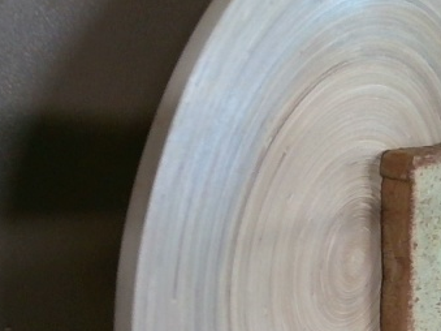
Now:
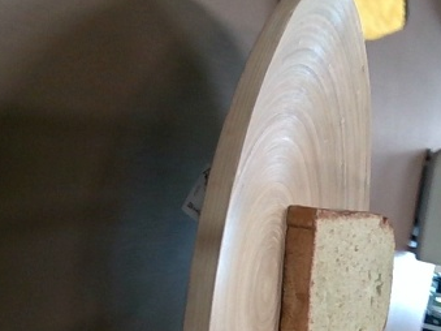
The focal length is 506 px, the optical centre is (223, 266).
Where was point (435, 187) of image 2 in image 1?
out of view
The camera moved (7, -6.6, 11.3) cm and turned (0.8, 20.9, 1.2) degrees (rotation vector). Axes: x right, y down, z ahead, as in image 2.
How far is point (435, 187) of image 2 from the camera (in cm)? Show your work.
Same point in image 1: out of view, so can't triangulate
Estimated depth ≈ 102.1 cm
